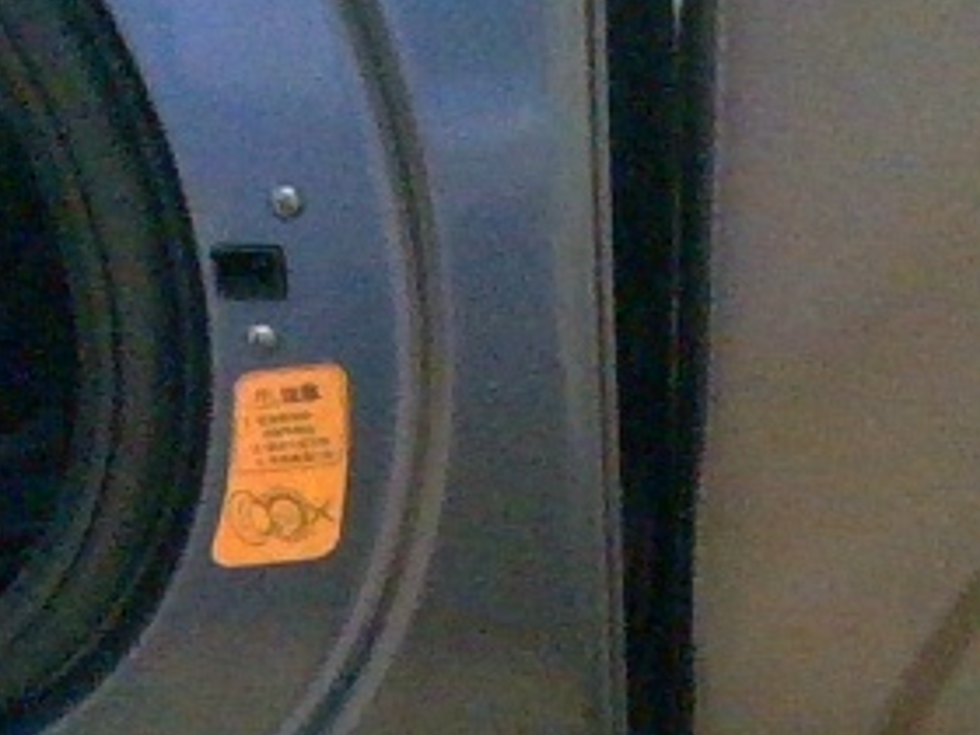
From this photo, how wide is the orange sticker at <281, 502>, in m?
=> 0.032
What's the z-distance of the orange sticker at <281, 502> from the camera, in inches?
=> 15.3
